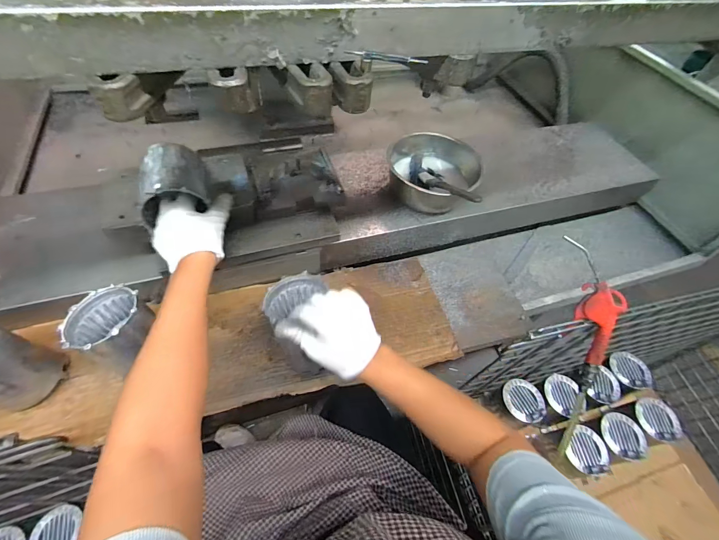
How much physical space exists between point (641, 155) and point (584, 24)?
2.984ft

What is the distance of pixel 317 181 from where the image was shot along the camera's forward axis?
60.6 cm

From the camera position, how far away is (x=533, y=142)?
0.867 m

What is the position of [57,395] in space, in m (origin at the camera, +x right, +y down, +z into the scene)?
(-0.433, 0.179, 0.482)

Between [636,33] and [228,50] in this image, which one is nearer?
[228,50]

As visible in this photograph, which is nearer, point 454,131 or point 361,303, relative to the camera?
point 361,303

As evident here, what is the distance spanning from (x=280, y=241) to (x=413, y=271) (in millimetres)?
264

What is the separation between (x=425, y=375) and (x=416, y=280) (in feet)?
0.758

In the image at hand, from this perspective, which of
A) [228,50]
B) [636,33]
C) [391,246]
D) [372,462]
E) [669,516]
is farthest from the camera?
[669,516]

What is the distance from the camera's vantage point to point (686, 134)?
859 millimetres

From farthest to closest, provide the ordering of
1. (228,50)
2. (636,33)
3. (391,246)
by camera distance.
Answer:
1. (391,246)
2. (636,33)
3. (228,50)

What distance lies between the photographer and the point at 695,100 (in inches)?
33.31

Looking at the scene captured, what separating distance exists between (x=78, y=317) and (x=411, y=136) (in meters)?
0.654

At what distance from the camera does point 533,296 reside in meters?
0.729

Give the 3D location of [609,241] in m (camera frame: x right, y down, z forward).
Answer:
(0.668, -0.078, 0.896)

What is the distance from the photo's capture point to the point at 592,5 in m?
0.323

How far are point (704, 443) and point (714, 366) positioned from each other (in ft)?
1.033

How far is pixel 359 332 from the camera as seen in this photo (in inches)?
17.23

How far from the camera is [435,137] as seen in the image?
700 millimetres

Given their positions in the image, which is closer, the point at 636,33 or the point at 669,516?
the point at 636,33

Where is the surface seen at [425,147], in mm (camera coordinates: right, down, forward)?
(142, -263, 720)

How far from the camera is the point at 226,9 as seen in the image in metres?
0.239

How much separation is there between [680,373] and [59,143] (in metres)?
2.293
